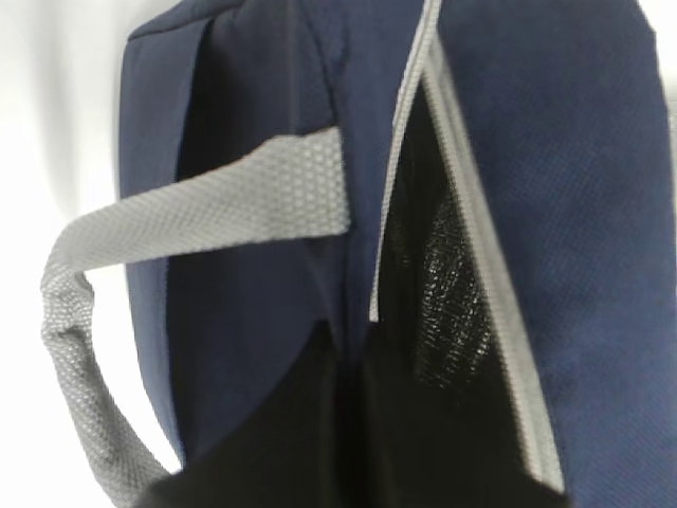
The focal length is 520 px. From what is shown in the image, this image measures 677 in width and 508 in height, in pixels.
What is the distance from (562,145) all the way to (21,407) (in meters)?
0.318

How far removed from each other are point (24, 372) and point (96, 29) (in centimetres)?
19.5

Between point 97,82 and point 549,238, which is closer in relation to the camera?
point 549,238

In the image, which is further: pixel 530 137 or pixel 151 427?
pixel 151 427

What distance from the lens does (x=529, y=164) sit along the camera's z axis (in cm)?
10.5

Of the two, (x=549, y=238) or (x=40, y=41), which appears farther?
(x=40, y=41)

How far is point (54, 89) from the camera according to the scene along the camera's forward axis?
0.935 ft

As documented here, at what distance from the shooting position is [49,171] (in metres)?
0.289

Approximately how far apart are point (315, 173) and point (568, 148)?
51 millimetres

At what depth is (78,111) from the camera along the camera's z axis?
0.950ft

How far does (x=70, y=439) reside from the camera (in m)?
0.306

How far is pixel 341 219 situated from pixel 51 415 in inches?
11.12

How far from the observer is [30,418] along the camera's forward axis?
0.984ft

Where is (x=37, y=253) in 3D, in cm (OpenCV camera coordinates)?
(-16.8, 0.9, 29.2)

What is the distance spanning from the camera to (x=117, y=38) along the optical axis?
0.952ft

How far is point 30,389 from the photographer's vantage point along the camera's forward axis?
29.9 cm

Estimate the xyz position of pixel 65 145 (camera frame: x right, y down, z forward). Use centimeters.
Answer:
(-15.1, -5.0, 29.0)

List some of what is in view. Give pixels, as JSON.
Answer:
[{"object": "grey strap handle", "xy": [202, 206]}, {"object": "grey zipper strip", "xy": [486, 243]}]
